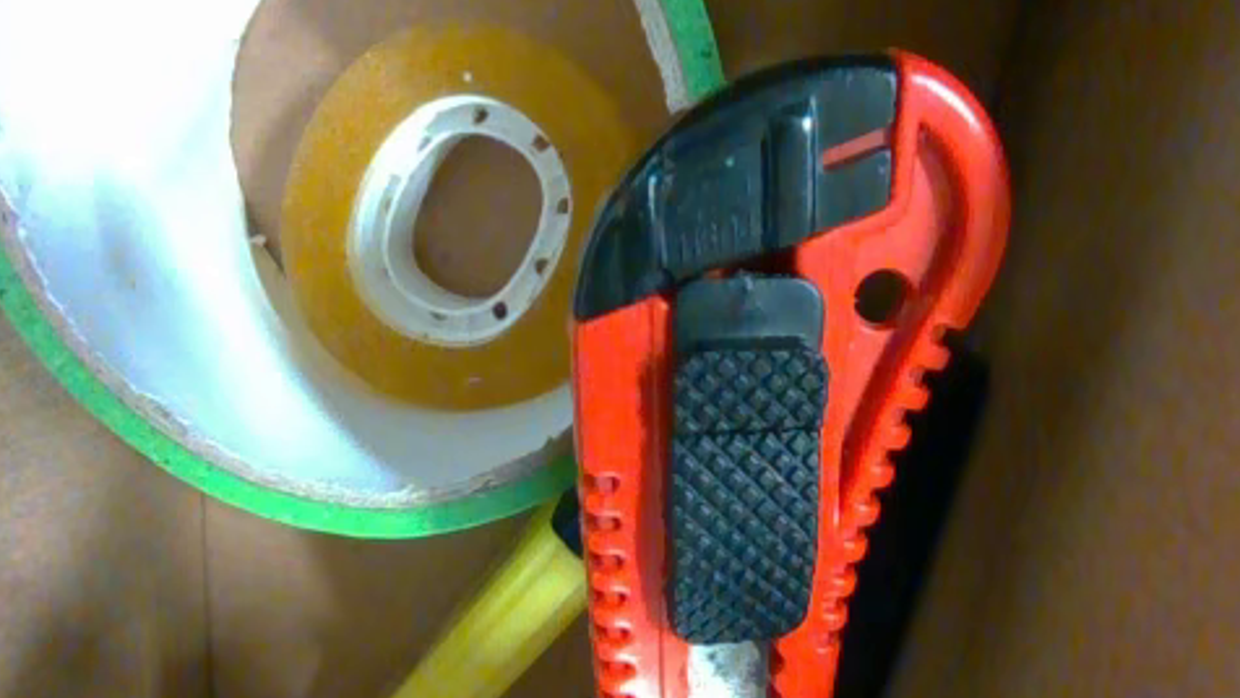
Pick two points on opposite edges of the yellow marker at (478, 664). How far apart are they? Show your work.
Real span ≈ 1.3 cm
Edges: (444, 636), (507, 687)
Span in the image = √((507 - 444)² + (687 - 636)²) = 81 px
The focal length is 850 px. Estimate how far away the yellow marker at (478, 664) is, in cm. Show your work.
Distance from the camera = focal length · real span / span in the image = 850 · 1.3 / 81 = 13.6 cm
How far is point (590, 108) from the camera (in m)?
0.13
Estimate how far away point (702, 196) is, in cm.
6.7
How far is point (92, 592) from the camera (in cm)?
14.0
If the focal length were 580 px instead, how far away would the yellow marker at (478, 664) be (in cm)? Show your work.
Distance from the camera = focal length · real span / span in the image = 580 · 1.3 / 81 = 9.3 cm
